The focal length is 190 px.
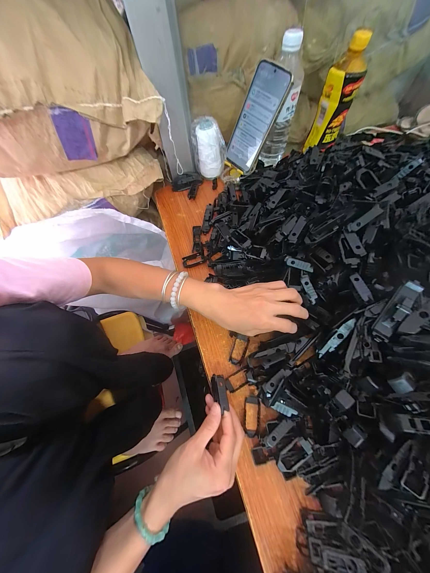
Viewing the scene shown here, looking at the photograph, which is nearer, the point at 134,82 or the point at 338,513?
the point at 338,513

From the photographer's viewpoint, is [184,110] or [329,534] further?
[184,110]

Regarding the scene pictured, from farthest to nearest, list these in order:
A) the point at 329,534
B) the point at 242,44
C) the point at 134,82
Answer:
the point at 242,44 → the point at 134,82 → the point at 329,534

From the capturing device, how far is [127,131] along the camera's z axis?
377mm

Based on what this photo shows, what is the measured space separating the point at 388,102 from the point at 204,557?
1.290 meters

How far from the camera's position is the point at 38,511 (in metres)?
0.131

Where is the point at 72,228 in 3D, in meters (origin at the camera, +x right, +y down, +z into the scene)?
(-0.326, -0.133, 0.430)

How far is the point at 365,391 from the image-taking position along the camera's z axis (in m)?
0.234

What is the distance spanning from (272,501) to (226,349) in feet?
0.603

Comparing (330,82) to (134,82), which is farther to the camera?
(330,82)

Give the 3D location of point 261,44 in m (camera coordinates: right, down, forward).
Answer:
(0.095, -0.493, 0.385)

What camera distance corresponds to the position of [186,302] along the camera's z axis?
27.8 centimetres

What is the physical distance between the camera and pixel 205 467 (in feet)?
0.684

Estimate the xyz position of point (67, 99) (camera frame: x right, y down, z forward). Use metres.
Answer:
(-0.243, -0.309, 0.311)

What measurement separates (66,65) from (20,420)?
19.03 inches

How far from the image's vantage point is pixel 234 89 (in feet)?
1.374

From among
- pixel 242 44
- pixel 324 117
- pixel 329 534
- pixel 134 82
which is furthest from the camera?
pixel 324 117

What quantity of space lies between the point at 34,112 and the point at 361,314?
0.568 metres

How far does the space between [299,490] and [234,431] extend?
10.6 cm

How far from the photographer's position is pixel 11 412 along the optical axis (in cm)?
15.6

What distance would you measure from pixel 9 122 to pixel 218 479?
0.577 meters

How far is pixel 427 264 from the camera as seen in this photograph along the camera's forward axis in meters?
0.216

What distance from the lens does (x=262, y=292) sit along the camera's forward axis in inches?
9.97
